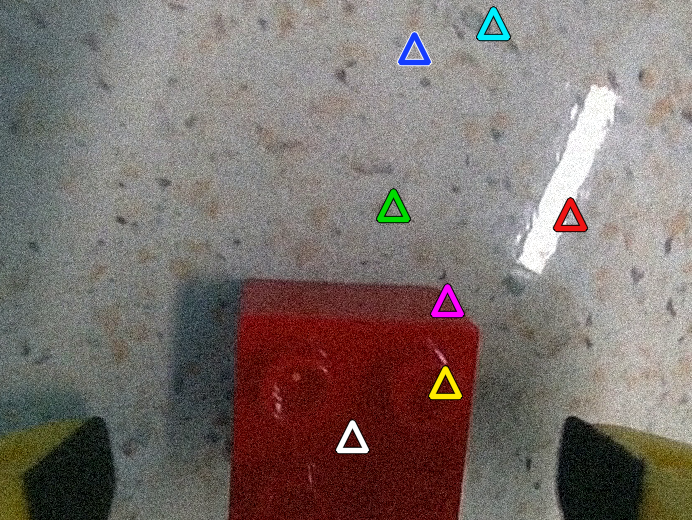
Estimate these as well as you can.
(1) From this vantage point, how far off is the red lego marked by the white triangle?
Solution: 3.4 in.
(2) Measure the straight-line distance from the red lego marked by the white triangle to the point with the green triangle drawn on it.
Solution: 1.4 in.
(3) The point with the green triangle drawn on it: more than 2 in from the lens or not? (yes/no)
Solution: Yes.
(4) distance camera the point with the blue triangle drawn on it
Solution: 3.7 in.
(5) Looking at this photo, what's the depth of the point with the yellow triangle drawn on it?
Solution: 3.3 in.
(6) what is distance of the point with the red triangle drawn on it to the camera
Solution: 4.1 in.
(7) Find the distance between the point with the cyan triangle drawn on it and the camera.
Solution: 3.8 in.
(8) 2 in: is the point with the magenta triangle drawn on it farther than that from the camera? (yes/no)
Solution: Yes.
